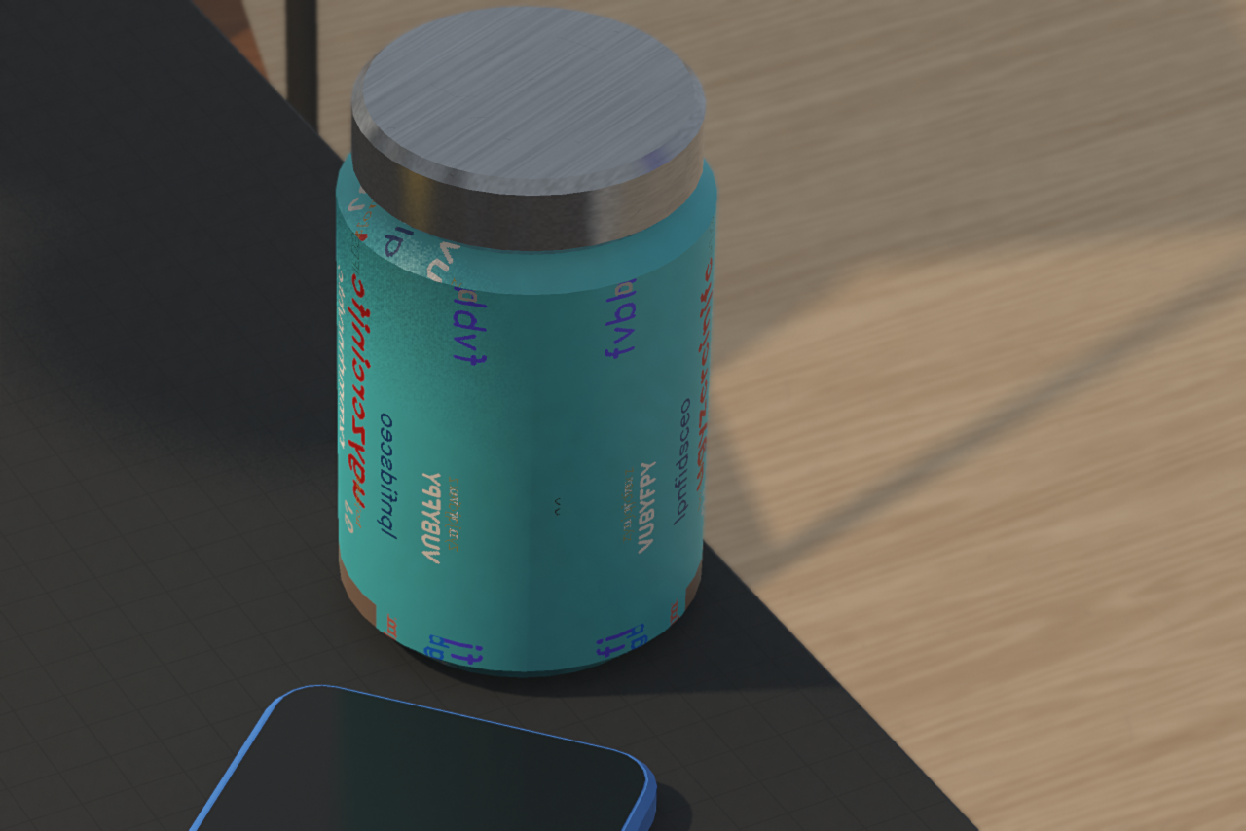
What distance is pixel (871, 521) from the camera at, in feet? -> That's 6.8 ft.
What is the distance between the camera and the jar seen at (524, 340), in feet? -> It's about 2.9 ft away.
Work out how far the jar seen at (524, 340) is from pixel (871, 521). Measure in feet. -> I'd say 3.9 ft.
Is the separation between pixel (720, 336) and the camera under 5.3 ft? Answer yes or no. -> no
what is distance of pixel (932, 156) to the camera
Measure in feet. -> Depth: 7.5 ft.
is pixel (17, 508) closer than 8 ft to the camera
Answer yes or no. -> yes
